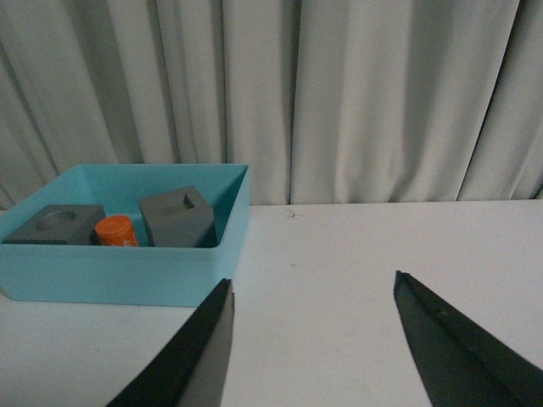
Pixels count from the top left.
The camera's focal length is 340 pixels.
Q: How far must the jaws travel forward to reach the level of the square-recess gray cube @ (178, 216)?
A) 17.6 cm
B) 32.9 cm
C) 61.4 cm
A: B)
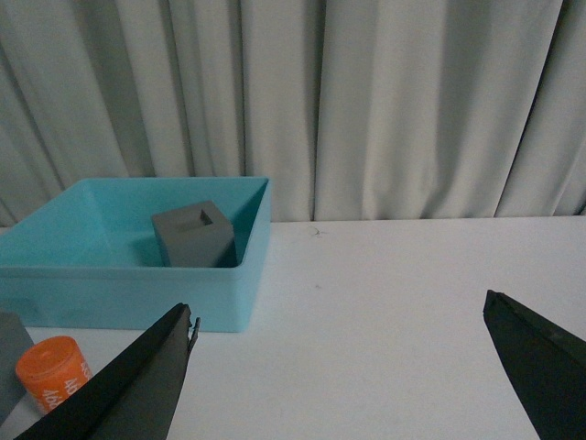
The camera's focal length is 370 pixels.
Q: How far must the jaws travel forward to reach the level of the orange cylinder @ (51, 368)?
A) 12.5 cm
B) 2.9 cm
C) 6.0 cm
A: A)
